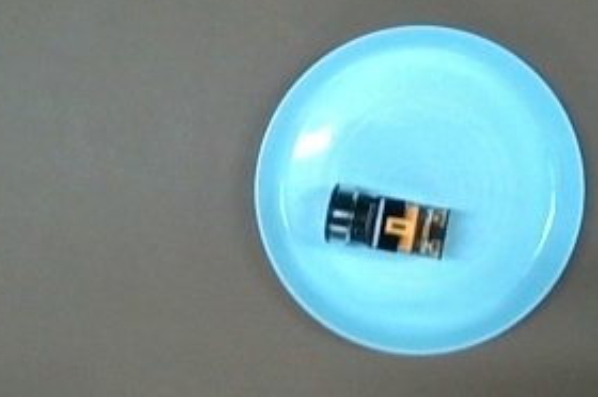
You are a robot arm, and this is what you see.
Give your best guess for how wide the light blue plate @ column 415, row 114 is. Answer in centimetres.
Approx. 18.6 cm
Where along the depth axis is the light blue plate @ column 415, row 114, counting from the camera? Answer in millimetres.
Approx. 479 mm
